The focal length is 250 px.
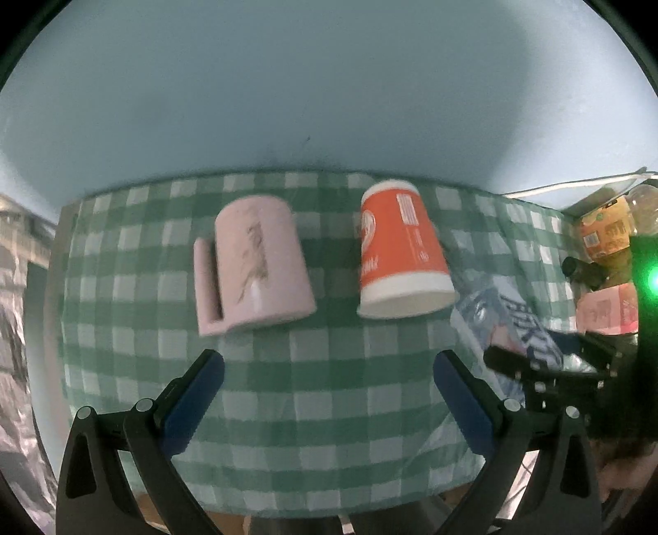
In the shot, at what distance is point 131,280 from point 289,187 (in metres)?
0.208

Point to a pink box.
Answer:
[605,309]

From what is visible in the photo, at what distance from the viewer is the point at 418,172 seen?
272 mm

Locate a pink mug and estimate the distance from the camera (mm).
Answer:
[257, 263], 169 mm

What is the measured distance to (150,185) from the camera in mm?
244

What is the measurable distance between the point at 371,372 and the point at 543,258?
323 mm

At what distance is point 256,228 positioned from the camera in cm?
17.5

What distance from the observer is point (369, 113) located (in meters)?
0.187

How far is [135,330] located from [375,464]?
0.293 meters

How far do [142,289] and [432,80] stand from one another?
1.111ft

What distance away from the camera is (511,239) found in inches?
11.14

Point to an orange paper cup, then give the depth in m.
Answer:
[401, 251], 0.183 m

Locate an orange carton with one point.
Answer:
(607,234)

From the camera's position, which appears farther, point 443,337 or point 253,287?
point 443,337

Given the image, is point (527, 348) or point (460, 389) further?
point (527, 348)

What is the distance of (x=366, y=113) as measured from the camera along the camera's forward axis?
187mm

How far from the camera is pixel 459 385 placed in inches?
3.25

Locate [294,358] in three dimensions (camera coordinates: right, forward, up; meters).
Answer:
(-0.031, 0.226, -0.076)

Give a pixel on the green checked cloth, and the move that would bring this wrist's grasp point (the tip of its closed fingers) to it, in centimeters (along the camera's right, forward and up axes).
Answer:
[329, 390], offset (0.2, 9.2, -7.3)

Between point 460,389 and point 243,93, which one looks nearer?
point 460,389

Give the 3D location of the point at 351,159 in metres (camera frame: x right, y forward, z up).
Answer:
(0.026, 0.253, 0.127)

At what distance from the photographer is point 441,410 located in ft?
0.746
